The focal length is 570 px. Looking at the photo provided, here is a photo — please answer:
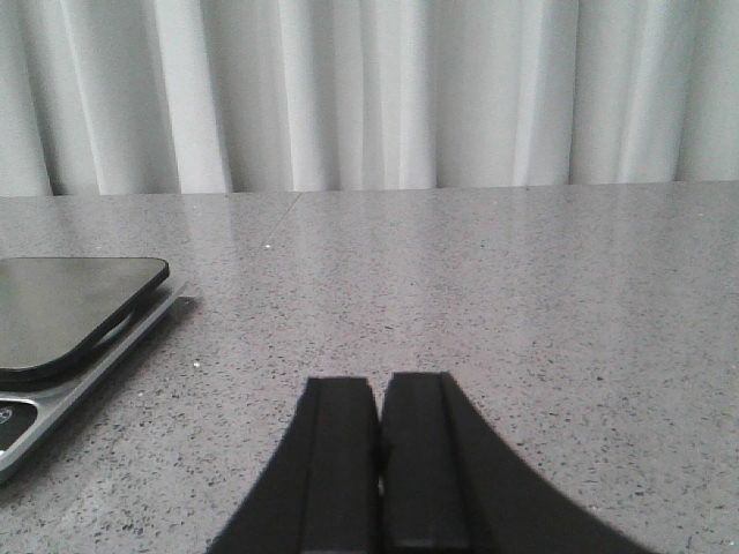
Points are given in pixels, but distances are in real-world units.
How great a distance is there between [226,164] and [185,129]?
0.217 ft

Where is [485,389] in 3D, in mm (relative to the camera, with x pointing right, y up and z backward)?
(65, -69, -310)

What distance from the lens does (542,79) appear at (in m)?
0.686

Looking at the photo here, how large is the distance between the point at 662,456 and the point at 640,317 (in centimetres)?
14.2

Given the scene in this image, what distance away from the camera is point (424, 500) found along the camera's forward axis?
7.5 cm

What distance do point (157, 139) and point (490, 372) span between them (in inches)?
22.63

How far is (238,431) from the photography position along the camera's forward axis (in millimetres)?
285

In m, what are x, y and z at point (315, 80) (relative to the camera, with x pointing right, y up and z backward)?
(-0.062, 0.229, -0.711)

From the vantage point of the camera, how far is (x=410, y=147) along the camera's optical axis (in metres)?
0.720

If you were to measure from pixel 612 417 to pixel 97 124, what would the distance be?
0.677 meters

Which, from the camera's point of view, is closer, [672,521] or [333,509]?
[333,509]

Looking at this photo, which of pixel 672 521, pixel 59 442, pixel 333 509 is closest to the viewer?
pixel 333 509

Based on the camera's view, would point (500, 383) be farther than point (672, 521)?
Yes

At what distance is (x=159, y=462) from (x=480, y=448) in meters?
0.227

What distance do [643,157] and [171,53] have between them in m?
0.594

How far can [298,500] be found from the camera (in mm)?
72

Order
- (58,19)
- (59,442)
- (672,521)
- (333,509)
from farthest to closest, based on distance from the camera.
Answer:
(58,19) > (59,442) > (672,521) > (333,509)

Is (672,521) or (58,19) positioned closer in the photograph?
(672,521)

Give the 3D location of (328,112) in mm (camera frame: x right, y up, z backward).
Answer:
(-48, 193, -728)

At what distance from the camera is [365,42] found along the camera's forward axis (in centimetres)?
70.0

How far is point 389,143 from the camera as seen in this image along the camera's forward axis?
0.739m

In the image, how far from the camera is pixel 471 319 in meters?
0.386

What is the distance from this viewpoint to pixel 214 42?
26.84 inches
